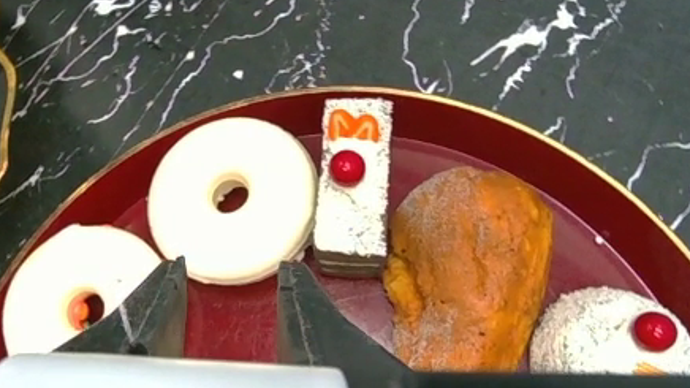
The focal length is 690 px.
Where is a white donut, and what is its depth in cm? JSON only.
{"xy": [238, 152], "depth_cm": 27.5}
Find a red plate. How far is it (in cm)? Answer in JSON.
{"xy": [616, 247], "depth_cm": 26.2}
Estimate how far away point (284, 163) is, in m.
0.268
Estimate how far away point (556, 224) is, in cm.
26.9
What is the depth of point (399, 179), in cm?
28.4
